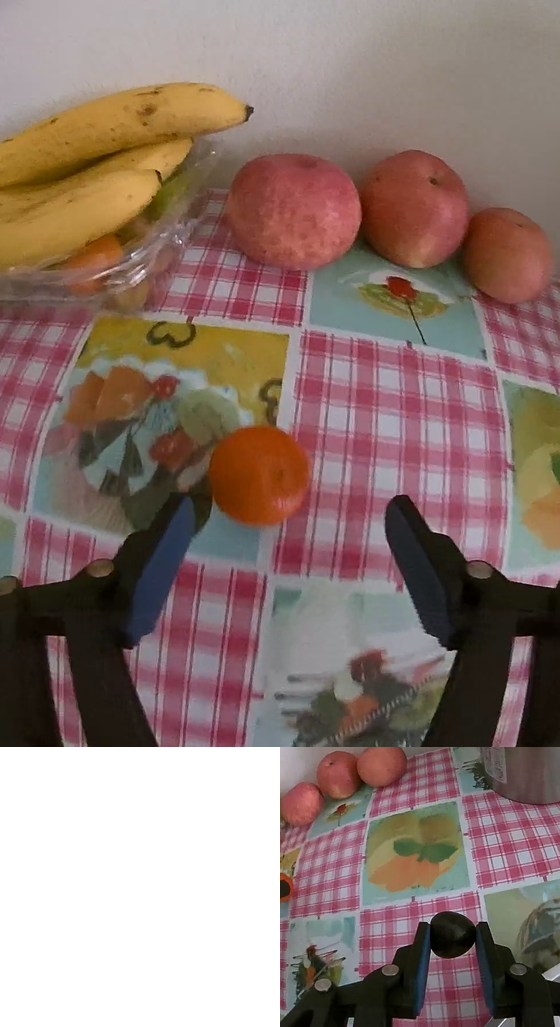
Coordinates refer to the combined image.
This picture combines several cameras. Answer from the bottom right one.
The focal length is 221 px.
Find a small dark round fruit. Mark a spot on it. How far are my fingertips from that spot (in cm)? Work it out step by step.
Where the fingertips would meet: at (452, 933), depth ≈ 12.9 cm
Small dark round fruit: at (451, 943), depth ≈ 11.3 cm
Ahead = object depth - fingertip depth = 11.3 - 12.9 = -1.6 cm
Right of the fingertips ≈ 0.0 cm
Down from the fingertips ≈ 0.1 cm
Distance = √(ahead² + right² + down²) = √((-1.6)² + 0.0² + 0.1²) = 1.6 cm
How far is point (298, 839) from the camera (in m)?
0.304
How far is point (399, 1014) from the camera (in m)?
0.066
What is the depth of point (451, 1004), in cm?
15.7
